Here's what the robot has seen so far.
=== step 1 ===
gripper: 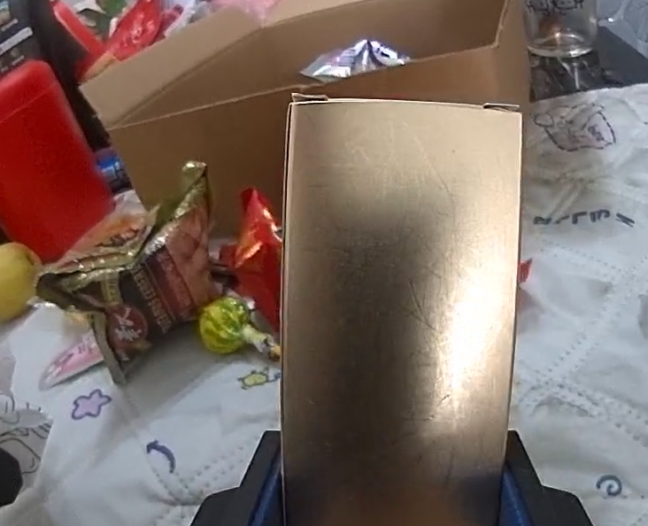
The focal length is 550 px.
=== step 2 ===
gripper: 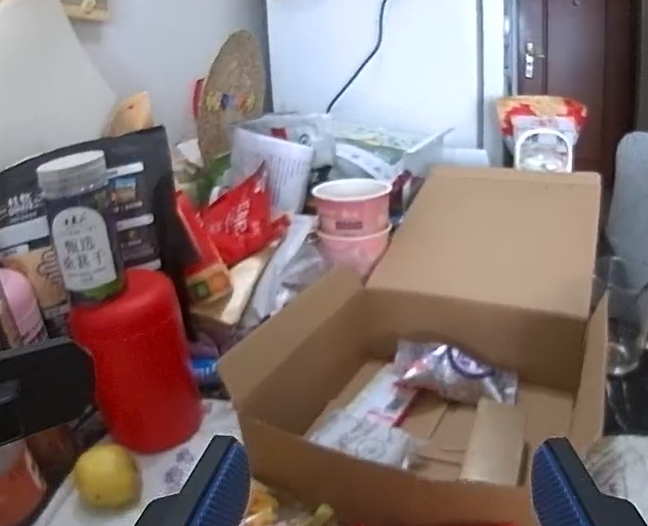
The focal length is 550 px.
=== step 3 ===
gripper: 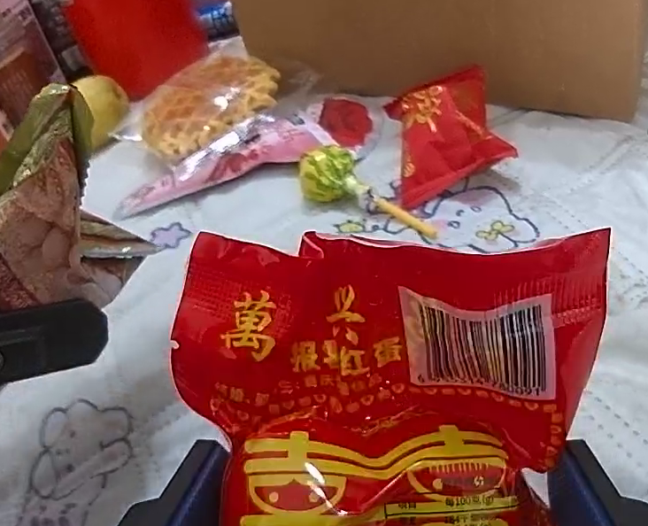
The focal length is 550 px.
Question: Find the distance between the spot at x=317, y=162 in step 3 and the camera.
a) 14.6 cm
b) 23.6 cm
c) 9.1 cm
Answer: b

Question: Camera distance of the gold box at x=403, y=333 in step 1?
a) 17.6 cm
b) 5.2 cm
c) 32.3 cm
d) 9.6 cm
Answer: d

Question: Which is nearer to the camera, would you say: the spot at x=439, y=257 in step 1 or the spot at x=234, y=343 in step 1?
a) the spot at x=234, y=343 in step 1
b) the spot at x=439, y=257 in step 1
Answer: b

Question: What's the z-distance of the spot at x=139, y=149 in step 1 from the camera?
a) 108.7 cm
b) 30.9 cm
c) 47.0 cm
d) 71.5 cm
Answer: b

